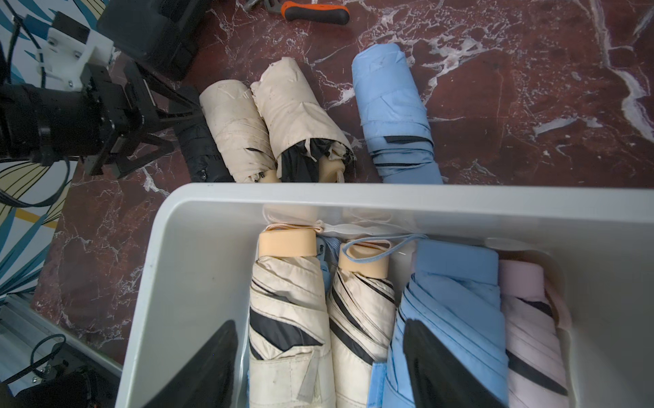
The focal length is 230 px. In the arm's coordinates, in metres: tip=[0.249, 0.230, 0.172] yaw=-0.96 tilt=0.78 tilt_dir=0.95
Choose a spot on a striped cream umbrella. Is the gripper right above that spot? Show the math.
Striped cream umbrella: at (286, 310)
Spot straight below the gripper: (363, 298)
Error right in the picture ≈ -0.056 m
Error up in the picture ≈ -0.007 m
Picture right, in the arm's axes = (cos(yaw), sin(yaw)) = (cos(-0.96), sin(-0.96)) = (0.574, -0.819)
Picture up, in the arm's axes = (-sin(yaw), cos(yaw)) = (0.819, 0.574)
Move = error right × picture right + error up × picture up = -0.056 × (0.574, -0.819) + (-0.007) × (0.819, 0.574) = (-0.038, 0.042) m
Target = tip + move = (0.249, 0.230) + (-0.038, 0.042) = (0.211, 0.272) m
Distance to move = √((-0.038)² + 0.042²) = 0.057 m
Lined up (within 0.02 m)? 0.057 ≥ 0.02, so no
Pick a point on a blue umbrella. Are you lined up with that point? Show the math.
Blue umbrella: at (392, 113)
Spot straight below the gripper: (363, 298)
Error right in the picture ≈ 0.036 m
Error up in the picture ≈ 0.163 m
Picture right, in the arm's axes = (cos(yaw), sin(yaw)) = (cos(-0.96), sin(-0.96)) = (0.574, -0.819)
Picture up, in the arm's axes = (-sin(yaw), cos(yaw)) = (0.819, 0.574)
Move = error right × picture right + error up × picture up = 0.036 × (0.574, -0.819) + 0.163 × (0.819, 0.574) = (0.154, 0.064) m
Target = tip + move = (0.249, 0.230) + (0.154, 0.064) = (0.403, 0.294) m
Distance to move = √(0.154² + 0.064²) = 0.167 m
Lined up (within 0.02 m)? 0.167 ≥ 0.02, so no
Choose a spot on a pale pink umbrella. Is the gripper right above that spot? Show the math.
Pale pink umbrella: at (531, 328)
Spot straight below the gripper: (363, 298)
Error right in the picture ≈ 0.112 m
Error up in the picture ≈ -0.011 m
Picture right, in the arm's axes = (cos(yaw), sin(yaw)) = (cos(-0.96), sin(-0.96)) = (0.574, -0.819)
Picture up, in the arm's axes = (-sin(yaw), cos(yaw)) = (0.819, 0.574)
Move = error right × picture right + error up × picture up = 0.112 × (0.574, -0.819) + (-0.011) × (0.819, 0.574) = (0.055, -0.098) m
Target = tip + move = (0.249, 0.230) + (0.055, -0.098) = (0.304, 0.132) m
Distance to move = √(0.055² + (-0.098)²) = 0.112 m
Lined up (within 0.02 m)? 0.112 ≥ 0.02, so no
